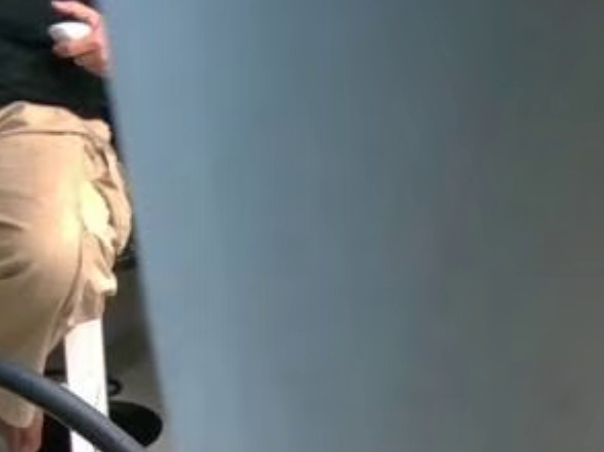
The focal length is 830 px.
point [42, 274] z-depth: 106.9 cm
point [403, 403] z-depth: 4.5 cm
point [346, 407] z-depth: 4.6 cm
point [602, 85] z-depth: 3.7 cm
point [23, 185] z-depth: 110.9 cm
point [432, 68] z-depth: 3.9 cm
